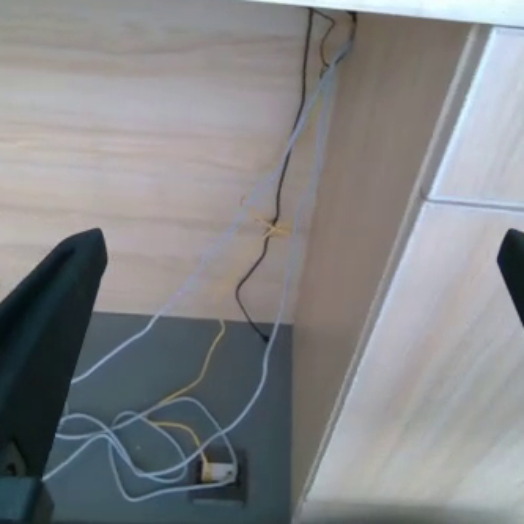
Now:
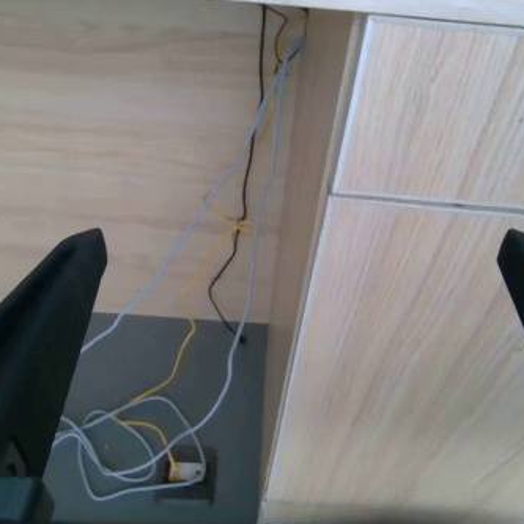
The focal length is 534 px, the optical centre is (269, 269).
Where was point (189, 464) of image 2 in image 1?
[221, 465]
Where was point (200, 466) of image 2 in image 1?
[232, 467]
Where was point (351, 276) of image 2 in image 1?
[432, 279]
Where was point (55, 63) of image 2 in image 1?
[97, 66]
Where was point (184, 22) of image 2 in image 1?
[229, 27]
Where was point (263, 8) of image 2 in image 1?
[311, 12]
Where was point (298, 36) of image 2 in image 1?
[344, 40]
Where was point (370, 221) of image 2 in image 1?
[460, 226]
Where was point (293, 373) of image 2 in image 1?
[357, 374]
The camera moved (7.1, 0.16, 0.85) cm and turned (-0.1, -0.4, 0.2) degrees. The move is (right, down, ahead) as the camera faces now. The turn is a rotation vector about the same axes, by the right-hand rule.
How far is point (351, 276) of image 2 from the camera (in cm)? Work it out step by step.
In image 1: (432, 279)
Lens distortion: small
Without the rotation = (432, 279) rotated by (0.1, 0.4, -0.2) degrees = (436, 278)
Parallax in x = 436 - 351 = 85 px
Pixels from centre = 436 - 269 = 167 px
Depth = (focal length * move right - pixels from centre * move ahead) / parallax = (534 * 7.1 - 167 * 0.85) / 85 = (3791.4 - 141.95) / 85 = 3649.45 / 85 = 42.9 cm
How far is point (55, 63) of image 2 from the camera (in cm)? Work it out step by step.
In image 1: (97, 66)
Lens distortion: small
Without the rotation = (97, 66) rotated by (0.1, 0.4, -0.2) degrees = (100, 66)
Parallax in x = 100 - 55 = 45 px
Pixels from centre = 100 - 269 = -169 px
Depth = (focal length * move right - pixels from centre * move ahead) / parallax = (534 * 7.1 - (-169) * 0.85) / 45 = (3791.4 - (-143.65)) / 45 = 3935.05 / 45 = 87.4 cm
